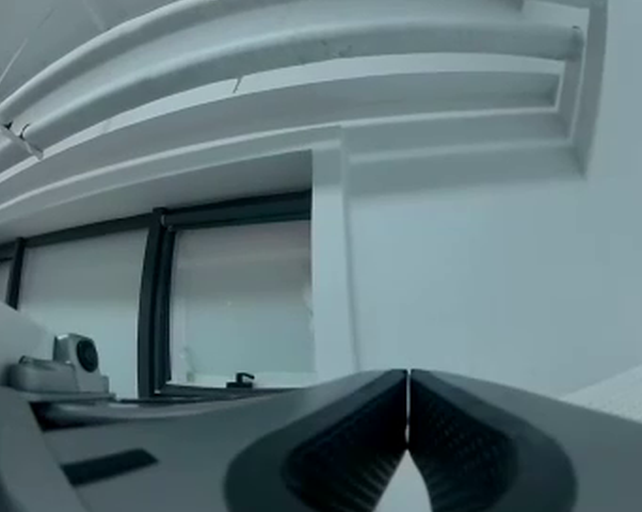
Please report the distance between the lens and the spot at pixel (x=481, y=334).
About 72.2 centimeters.

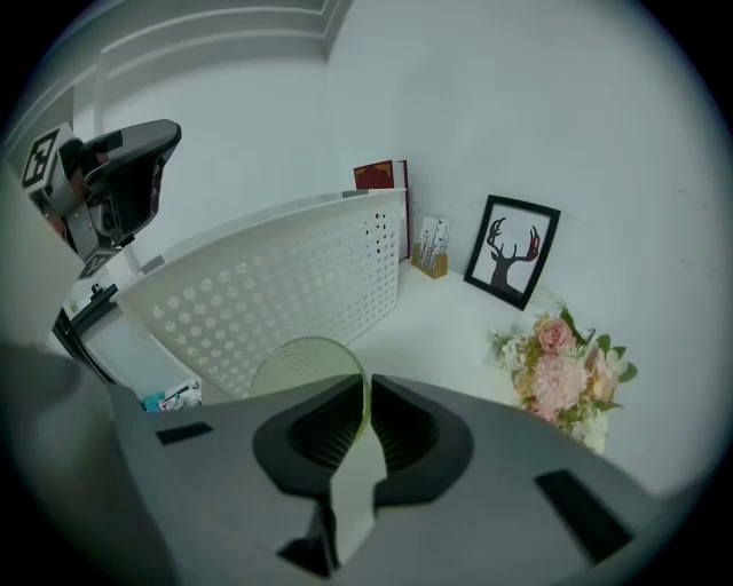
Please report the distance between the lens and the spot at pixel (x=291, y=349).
About 12.4 centimeters.

